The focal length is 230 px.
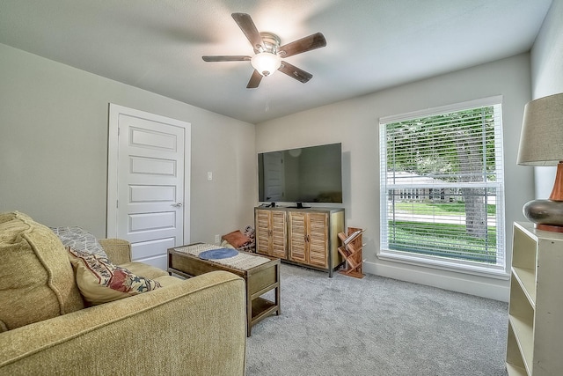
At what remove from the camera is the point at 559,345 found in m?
0.90

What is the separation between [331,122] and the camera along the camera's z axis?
3.43 m

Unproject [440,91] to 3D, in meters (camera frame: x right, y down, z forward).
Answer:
(1.75, -1.07, 2.58)

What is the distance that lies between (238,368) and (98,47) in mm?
2684

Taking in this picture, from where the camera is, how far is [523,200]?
218cm

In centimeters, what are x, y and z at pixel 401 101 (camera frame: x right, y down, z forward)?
(145, -104, 283)

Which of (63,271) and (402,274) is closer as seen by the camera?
(63,271)

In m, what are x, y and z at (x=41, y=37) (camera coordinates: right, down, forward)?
(-1.97, -1.24, 1.93)

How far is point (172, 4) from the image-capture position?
158 cm

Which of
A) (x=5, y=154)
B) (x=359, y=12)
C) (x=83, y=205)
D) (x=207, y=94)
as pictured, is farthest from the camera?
(x=207, y=94)

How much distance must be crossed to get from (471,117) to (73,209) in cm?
421

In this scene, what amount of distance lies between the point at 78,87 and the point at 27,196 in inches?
46.4

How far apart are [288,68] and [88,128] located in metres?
2.22

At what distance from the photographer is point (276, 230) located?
11.3 feet

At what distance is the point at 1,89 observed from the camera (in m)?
2.04

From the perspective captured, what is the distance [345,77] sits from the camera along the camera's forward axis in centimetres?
262

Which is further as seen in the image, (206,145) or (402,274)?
(206,145)

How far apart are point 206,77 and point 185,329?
2486 mm

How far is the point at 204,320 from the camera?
90cm

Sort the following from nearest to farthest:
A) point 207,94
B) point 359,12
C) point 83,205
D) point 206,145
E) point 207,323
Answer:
point 207,323 → point 359,12 → point 83,205 → point 207,94 → point 206,145

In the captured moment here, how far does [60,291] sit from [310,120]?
3417 millimetres

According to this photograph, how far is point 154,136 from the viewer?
302cm

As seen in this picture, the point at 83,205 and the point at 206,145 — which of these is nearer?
the point at 83,205
